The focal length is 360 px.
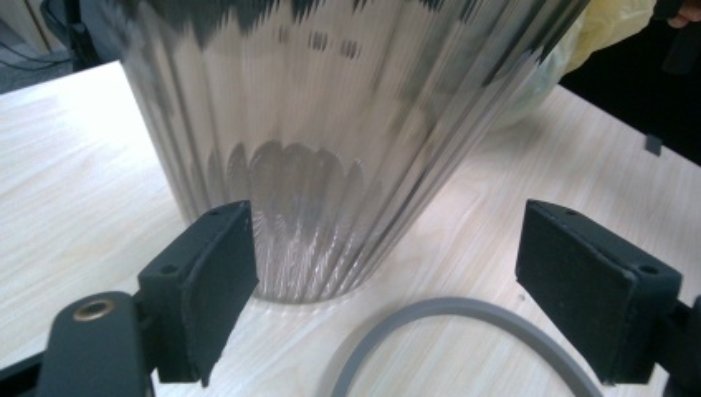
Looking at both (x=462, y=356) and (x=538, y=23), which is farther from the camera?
(x=462, y=356)

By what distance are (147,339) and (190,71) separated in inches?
3.01

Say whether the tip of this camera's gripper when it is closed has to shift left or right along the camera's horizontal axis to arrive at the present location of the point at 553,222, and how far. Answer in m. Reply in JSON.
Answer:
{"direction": "right", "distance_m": 0.039}

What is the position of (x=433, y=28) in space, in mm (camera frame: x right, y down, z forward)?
(21, -42, 89)

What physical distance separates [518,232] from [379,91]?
0.978 feet

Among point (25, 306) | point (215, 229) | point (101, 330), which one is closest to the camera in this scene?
point (101, 330)

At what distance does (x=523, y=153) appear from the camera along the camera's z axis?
1.416ft

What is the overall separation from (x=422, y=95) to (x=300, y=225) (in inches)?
3.48

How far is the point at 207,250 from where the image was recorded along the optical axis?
0.073 metres

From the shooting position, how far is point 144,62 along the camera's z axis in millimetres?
111

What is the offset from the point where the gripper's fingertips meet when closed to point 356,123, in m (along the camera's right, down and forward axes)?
(-0.008, -0.032, 0.003)

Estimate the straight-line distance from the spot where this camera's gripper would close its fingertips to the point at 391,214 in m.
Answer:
0.060

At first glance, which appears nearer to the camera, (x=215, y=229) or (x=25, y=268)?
(x=215, y=229)

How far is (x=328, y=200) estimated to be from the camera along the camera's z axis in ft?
0.503

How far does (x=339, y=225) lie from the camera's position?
171 mm

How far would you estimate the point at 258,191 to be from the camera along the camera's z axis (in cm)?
15.0

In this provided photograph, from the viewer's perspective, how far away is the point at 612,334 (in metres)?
0.068

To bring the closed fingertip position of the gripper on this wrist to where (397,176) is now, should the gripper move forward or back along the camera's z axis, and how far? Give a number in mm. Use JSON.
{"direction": "forward", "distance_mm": 31}

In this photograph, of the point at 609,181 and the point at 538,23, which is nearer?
the point at 538,23

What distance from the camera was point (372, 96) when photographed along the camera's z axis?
10.7 centimetres

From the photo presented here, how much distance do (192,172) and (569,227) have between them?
0.456 ft

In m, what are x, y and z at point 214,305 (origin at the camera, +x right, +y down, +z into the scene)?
(-0.029, 0.022, 0.075)

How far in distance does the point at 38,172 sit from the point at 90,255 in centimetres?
8.9

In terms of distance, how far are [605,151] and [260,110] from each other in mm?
514

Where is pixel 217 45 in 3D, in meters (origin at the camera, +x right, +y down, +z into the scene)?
(-0.036, -0.041, 0.096)

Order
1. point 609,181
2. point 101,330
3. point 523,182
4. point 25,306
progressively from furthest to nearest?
1. point 609,181
2. point 523,182
3. point 25,306
4. point 101,330

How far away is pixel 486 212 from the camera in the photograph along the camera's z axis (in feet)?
1.173
